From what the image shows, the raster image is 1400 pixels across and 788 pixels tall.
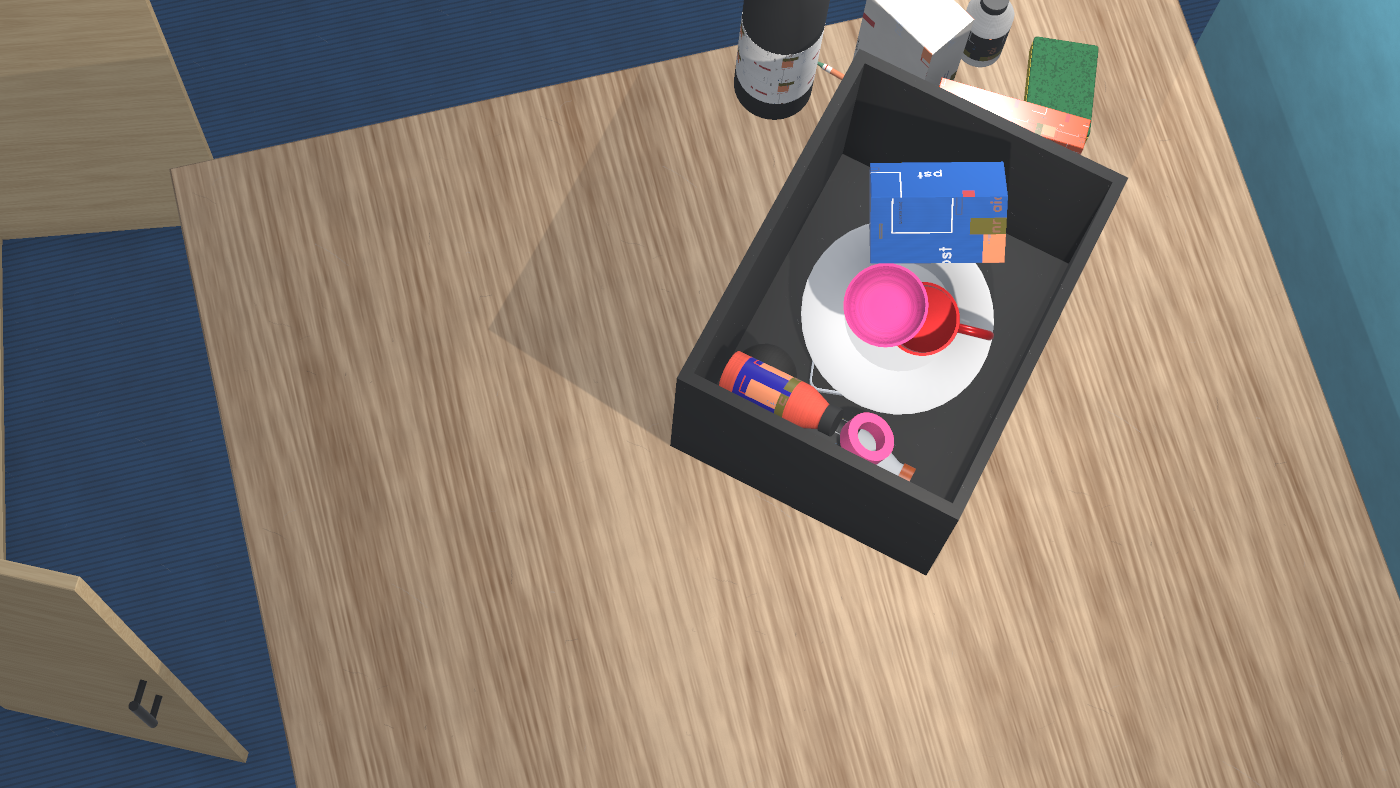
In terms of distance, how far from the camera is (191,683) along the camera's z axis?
9.471 ft

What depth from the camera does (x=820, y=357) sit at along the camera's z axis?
7.580ft

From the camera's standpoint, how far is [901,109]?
88.59 inches

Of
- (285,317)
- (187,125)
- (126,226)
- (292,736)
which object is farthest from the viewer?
(126,226)

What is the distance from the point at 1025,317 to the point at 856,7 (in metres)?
1.028

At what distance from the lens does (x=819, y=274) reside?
2294mm

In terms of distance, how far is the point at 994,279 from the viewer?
2.367 metres

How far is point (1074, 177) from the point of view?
2200 mm

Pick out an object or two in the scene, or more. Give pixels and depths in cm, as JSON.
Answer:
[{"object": "bottle", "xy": [780, 394], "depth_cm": 214.3}]

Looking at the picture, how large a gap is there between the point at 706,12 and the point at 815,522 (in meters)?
1.194

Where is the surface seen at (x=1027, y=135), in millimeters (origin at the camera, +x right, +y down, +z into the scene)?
(328, -259, 2183)

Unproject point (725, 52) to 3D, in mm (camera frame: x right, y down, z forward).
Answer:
(29, -383, 2444)

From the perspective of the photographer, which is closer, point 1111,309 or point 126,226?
point 1111,309

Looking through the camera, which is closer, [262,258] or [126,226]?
[262,258]

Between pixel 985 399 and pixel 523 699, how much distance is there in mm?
582

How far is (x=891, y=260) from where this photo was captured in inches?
85.29

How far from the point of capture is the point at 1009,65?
2454 millimetres
